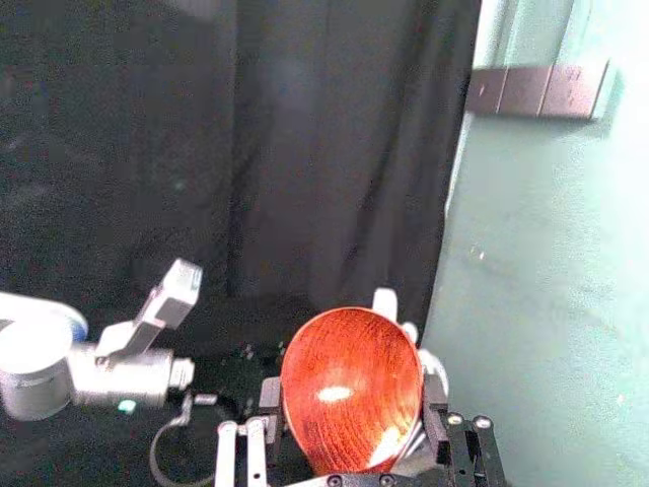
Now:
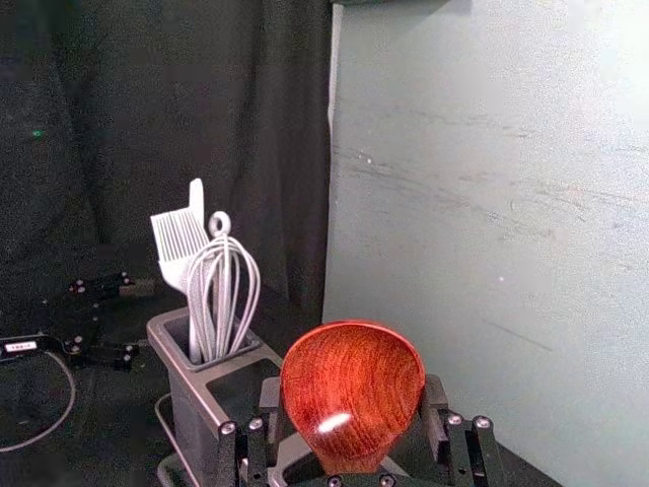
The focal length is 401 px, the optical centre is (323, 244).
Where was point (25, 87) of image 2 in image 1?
[206, 163]
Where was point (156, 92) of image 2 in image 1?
[301, 173]
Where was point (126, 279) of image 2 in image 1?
[281, 351]
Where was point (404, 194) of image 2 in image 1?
[515, 293]
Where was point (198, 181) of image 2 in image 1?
[388, 288]
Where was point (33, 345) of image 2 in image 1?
[214, 394]
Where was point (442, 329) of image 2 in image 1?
[543, 439]
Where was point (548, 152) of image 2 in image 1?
out of view
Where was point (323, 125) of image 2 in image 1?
[440, 216]
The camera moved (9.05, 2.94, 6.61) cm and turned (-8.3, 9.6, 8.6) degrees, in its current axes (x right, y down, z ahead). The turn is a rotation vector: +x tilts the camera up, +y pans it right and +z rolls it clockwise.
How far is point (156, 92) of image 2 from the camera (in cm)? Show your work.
Match in image 1: (301, 173)
Lens distortion: small
With the camera's turn undone = (301, 173) rotated by (8.3, -9.6, -8.6) degrees = (215, 118)
Parallax in x = 215 − 156 = 59 px
Pixels from centre = 215 − 323 = -108 px
Depth = (focal length × move right − pixels from centre × move ahead) ÷ parallax = (401 × 9.05 − (-108) × 6.61) ÷ 59 = (3629.05 − (-713.88)) ÷ 59 = 4342.93 ÷ 59 = 73.6 cm
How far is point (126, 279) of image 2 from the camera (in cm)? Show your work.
Match in image 1: (281, 351)
Lens distortion: small
With the camera's turn undone = (281, 351) rotated by (8.3, -9.6, -8.6) degrees = (226, 303)
Parallax in x = 226 − 126 = 100 px
Pixels from centre = 226 − 323 = -97 px
Depth = (focal length × move right − pixels from centre × move ahead) ÷ parallax = (401 × 9.05 − (-97) × 6.61) ÷ 100 = (3629.05 − (-641.17)) ÷ 100 = 4270.22 ÷ 100 = 42.7 cm
